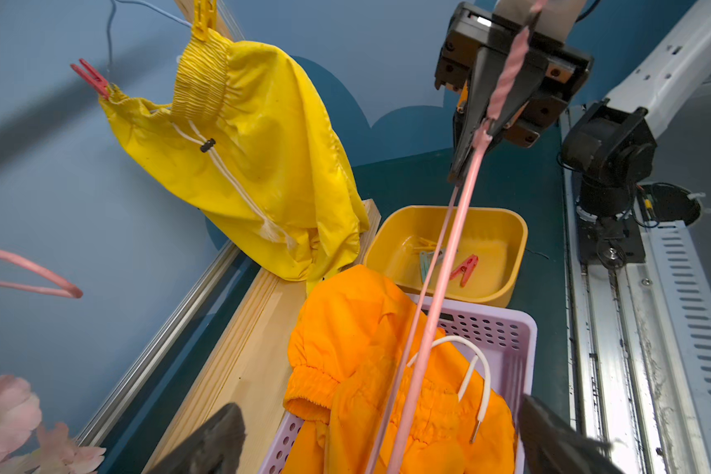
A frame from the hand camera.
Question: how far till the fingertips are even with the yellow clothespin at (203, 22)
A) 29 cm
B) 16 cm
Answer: A)

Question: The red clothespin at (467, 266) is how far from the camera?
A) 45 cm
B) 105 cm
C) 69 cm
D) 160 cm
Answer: A)

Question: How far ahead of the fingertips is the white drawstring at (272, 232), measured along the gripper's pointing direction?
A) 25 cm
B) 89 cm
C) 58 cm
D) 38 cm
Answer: D)

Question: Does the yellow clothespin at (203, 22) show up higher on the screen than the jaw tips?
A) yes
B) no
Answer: A)

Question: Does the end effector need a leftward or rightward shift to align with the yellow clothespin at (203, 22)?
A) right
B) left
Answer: B)

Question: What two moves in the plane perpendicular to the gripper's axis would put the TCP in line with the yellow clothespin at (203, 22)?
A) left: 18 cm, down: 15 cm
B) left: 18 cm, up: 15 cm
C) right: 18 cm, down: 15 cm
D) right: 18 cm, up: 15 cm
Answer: B)

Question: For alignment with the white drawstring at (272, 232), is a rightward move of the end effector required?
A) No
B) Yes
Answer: A)

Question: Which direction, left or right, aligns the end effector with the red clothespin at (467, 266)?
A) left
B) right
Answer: B)

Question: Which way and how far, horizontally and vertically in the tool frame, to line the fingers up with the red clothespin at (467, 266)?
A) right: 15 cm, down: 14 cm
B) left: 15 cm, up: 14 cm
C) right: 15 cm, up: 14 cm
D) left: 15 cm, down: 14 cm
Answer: A)

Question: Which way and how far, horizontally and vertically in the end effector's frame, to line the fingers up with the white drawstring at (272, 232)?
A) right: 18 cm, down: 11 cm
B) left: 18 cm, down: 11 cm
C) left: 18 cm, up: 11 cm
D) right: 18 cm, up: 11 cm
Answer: B)

